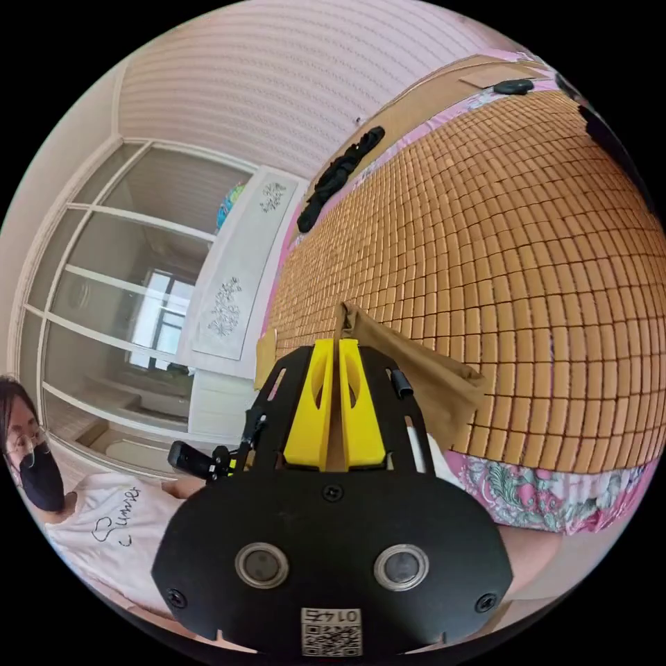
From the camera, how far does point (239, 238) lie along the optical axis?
140.7cm

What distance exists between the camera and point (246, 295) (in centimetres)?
143.9

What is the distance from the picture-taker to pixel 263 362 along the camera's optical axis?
111.3 cm

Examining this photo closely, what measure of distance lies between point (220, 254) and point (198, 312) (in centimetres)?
50.1

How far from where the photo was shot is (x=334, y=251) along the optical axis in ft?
2.51

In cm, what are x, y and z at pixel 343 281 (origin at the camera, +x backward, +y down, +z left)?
(-66.0, -20.3, -2.6)

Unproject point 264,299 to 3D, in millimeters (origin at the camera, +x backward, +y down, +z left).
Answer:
(-1516, -329, 582)

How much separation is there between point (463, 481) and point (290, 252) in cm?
158.6

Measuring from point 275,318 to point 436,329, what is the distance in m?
1.08

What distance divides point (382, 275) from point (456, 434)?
1.359 ft

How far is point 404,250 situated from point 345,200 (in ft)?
2.00

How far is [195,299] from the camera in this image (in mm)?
1237

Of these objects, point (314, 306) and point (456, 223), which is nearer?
point (456, 223)

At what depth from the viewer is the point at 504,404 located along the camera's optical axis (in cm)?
20.1

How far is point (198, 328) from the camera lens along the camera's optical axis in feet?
4.08

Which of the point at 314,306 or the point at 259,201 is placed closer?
the point at 314,306

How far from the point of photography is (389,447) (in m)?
0.06

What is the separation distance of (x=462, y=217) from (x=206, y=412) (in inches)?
74.83

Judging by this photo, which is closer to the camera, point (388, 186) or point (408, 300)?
point (408, 300)

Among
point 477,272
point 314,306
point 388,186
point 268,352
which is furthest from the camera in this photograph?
point 268,352

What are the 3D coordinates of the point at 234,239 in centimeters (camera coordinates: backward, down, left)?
(-138.3, -83.8, 85.2)

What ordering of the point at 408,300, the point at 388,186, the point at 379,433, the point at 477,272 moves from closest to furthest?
the point at 379,433, the point at 477,272, the point at 408,300, the point at 388,186

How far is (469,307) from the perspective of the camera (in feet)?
0.93
